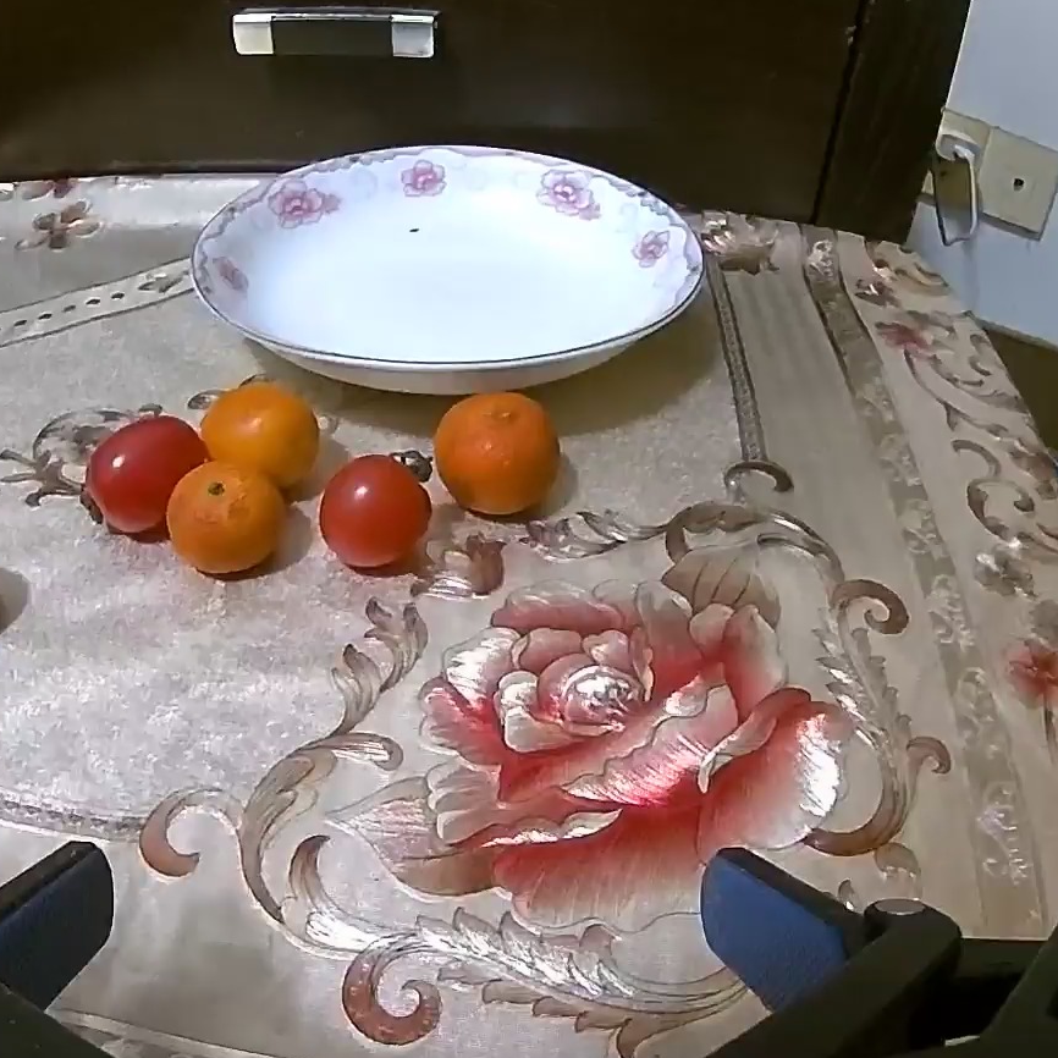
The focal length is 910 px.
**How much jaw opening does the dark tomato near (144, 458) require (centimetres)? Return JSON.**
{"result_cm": 3.5}

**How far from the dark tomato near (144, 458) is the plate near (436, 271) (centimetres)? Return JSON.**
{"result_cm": 16.1}

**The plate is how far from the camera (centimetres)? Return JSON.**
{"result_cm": 33.7}

